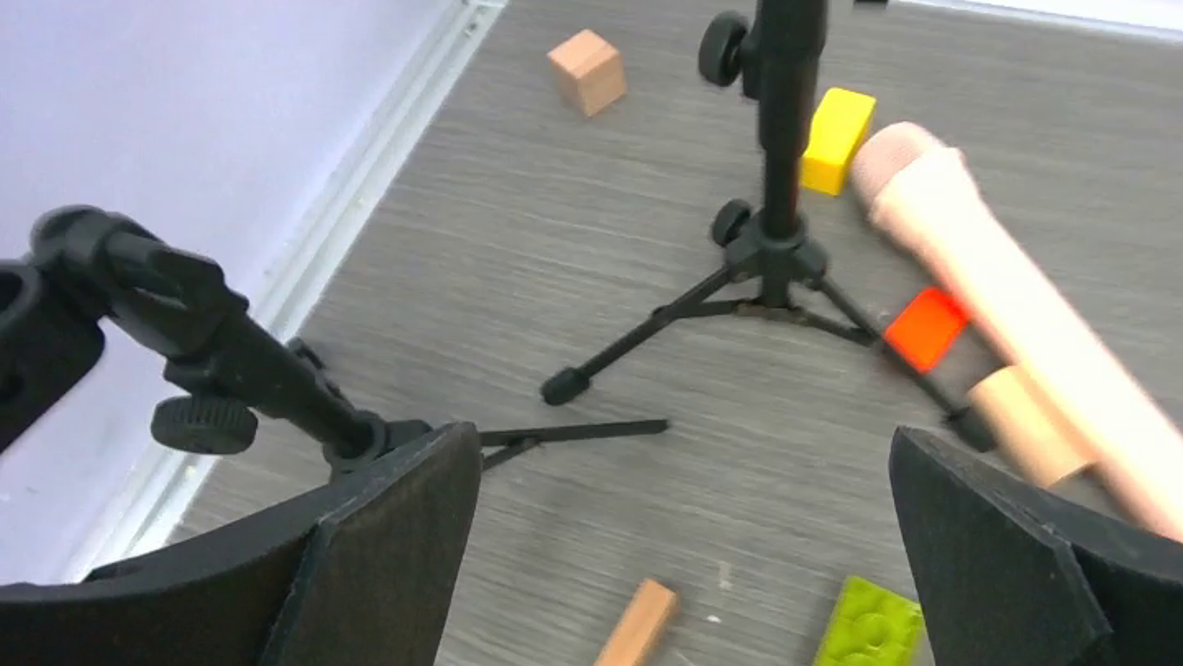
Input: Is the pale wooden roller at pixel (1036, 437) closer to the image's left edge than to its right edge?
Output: no
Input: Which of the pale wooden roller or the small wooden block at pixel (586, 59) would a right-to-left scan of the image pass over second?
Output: the small wooden block
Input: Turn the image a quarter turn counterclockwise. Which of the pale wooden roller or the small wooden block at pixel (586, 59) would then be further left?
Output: the small wooden block
